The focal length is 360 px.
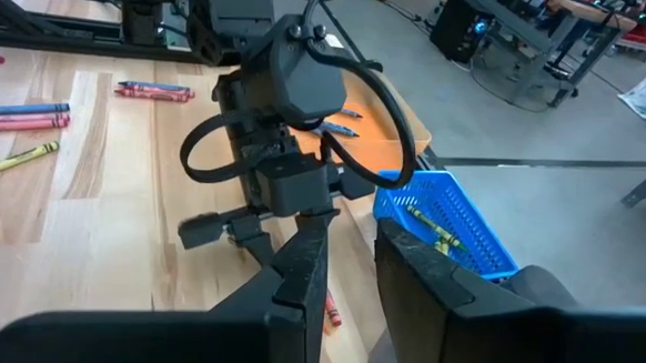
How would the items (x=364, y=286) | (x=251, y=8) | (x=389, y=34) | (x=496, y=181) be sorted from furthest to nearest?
(x=389, y=34)
(x=496, y=181)
(x=364, y=286)
(x=251, y=8)

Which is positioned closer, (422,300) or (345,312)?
(422,300)

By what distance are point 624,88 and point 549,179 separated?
294.6cm

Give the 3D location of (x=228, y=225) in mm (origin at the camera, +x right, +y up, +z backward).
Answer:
(-82, -38, -315)

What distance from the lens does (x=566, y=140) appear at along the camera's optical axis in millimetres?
2849

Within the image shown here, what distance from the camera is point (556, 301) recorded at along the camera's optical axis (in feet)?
1.139

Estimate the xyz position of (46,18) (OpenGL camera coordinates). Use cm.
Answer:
(-40.4, 23.8, -52.0)

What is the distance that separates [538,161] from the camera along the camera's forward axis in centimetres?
246.5

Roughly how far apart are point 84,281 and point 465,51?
360.6 centimetres

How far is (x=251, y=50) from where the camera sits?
29.5cm

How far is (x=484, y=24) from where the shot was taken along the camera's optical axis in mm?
3148

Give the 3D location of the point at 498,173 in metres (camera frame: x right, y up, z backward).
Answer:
(1.087, 0.048, -2.219)

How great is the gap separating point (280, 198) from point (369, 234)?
0.187 metres

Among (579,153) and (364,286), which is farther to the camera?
(579,153)

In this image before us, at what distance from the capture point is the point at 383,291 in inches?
3.76

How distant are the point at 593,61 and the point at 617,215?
4.926 feet

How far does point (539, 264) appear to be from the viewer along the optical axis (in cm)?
173.7

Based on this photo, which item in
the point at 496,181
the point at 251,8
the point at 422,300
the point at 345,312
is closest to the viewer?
the point at 422,300

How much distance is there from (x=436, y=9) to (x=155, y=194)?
4.297m

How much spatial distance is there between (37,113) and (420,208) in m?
0.479

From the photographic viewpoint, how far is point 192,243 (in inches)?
11.45

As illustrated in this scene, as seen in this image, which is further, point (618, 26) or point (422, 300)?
point (618, 26)

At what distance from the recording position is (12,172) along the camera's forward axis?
0.354 metres
